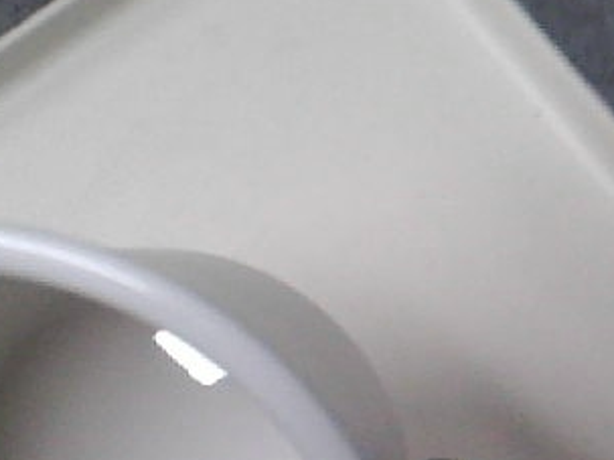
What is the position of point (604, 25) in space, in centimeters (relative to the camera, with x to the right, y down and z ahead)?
(8.5, -5.8, 28.1)

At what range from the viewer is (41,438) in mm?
179

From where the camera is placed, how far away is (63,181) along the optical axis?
28.6 centimetres

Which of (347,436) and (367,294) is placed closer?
(347,436)

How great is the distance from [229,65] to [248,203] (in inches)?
1.63

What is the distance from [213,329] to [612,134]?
0.194m

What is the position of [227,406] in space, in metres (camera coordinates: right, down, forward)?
(-0.014, 0.032, 0.179)

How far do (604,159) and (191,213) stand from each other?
4.48 inches

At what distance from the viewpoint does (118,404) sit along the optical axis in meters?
0.179

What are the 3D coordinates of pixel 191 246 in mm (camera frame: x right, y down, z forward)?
(-31, 5, 277)

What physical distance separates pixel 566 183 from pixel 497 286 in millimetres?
34

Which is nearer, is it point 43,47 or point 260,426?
point 260,426

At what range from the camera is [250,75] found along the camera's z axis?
0.287 metres

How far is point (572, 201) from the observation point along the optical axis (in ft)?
0.870

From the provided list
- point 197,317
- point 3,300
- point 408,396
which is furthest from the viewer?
point 408,396

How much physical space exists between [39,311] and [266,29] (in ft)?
0.463

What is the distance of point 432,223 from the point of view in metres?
0.269

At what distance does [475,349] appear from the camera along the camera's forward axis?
25.8cm

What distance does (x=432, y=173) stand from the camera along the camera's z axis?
0.894 ft

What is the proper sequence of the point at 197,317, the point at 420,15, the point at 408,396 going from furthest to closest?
the point at 420,15, the point at 408,396, the point at 197,317

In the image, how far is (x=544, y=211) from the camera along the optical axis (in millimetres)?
266

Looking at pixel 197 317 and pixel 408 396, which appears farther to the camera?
pixel 408 396

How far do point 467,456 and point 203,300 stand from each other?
6.86 inches
